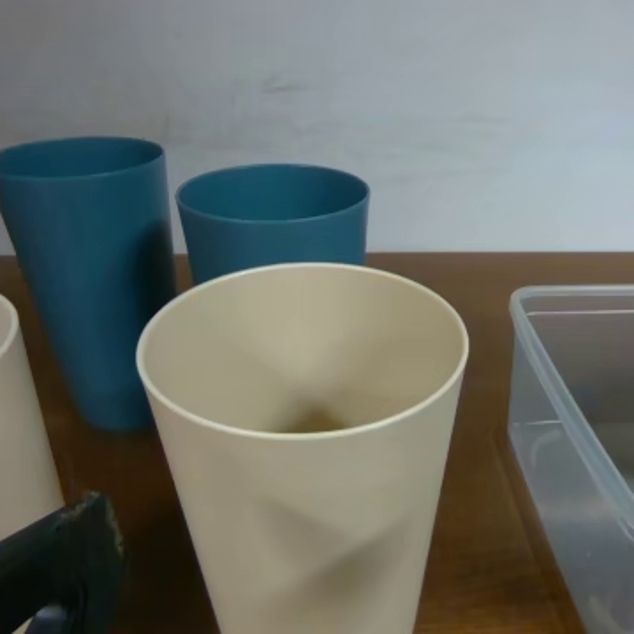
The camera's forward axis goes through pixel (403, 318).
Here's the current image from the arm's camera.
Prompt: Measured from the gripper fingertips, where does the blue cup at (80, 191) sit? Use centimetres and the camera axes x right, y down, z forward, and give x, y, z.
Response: [-15.8, -9.6, 18.4]

